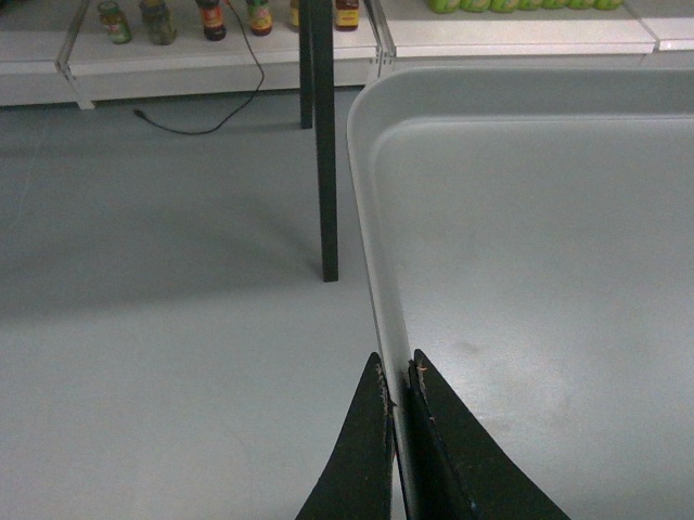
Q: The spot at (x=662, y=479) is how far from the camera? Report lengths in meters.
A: Around 0.095 m.
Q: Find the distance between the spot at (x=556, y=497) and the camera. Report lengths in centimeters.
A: It's about 9.2 cm away.
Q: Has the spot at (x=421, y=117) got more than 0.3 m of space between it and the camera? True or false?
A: false
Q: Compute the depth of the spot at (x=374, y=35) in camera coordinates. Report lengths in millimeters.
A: Around 1373 mm.
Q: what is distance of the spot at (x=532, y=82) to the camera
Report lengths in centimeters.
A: Around 14.9 cm.
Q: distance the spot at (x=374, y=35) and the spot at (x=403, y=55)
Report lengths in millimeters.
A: My estimate is 117 mm.
